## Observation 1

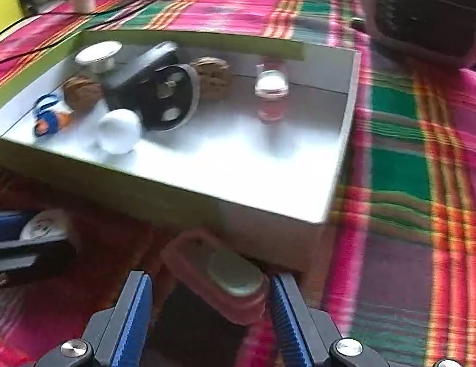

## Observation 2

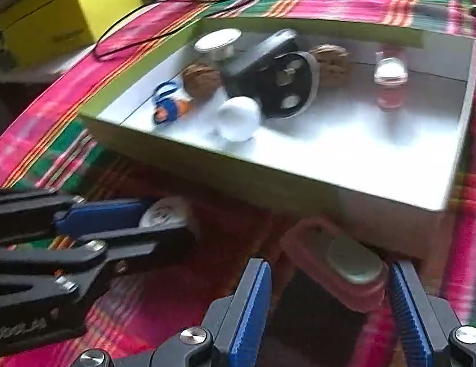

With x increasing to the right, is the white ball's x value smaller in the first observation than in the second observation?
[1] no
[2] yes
[2]
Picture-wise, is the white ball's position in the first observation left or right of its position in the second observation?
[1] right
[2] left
[2]
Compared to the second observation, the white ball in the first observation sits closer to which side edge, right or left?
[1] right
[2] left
[2]
